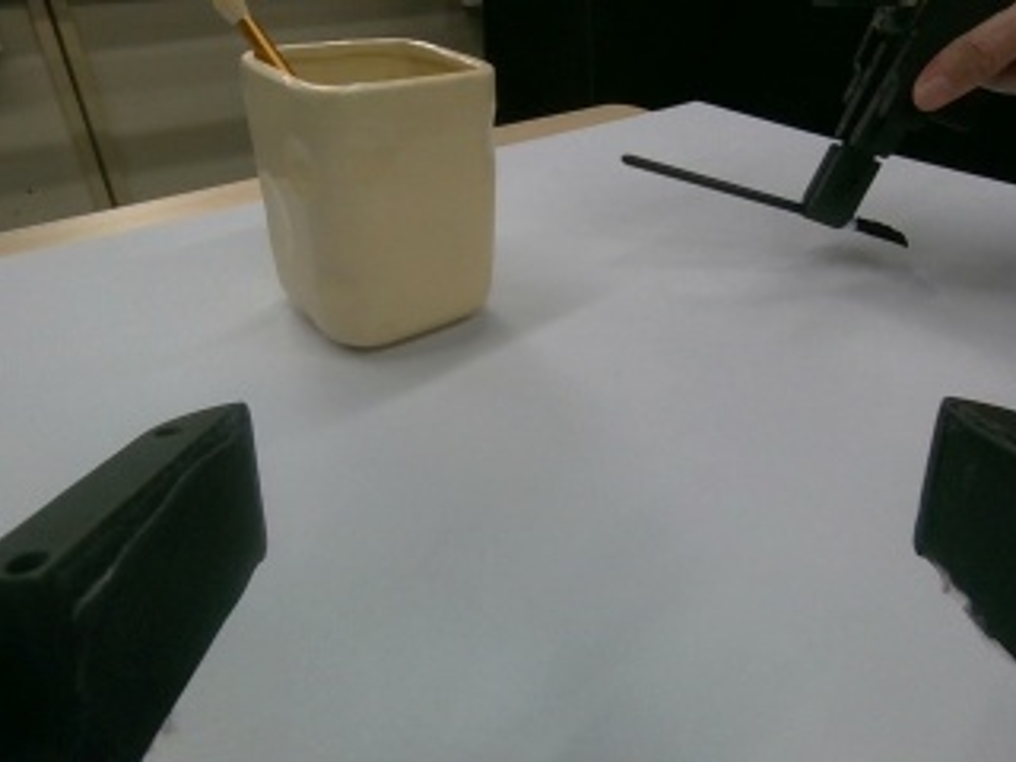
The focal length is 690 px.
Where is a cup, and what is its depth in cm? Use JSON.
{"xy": [369, 188], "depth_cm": 25.3}
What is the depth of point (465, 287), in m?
0.31
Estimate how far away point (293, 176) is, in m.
0.26
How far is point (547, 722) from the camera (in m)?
0.17
